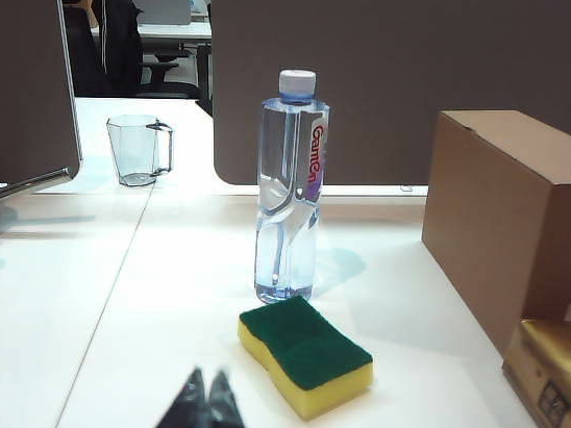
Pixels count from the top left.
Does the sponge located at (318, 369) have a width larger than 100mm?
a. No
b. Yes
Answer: a.
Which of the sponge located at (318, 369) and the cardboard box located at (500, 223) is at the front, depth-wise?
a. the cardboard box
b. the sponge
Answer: b.
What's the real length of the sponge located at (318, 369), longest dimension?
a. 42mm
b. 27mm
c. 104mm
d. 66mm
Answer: c.
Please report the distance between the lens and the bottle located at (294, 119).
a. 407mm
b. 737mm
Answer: a.
